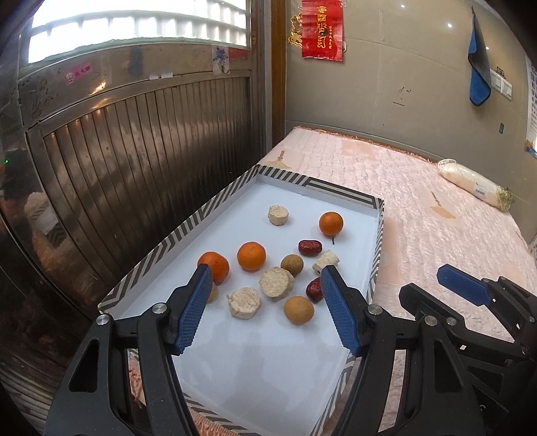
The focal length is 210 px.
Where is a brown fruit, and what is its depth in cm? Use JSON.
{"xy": [308, 247], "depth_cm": 23.7}
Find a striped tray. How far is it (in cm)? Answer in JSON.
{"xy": [137, 288], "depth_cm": 18.8}
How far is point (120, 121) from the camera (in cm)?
23.9
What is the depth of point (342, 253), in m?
0.247
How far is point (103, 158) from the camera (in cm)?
23.3
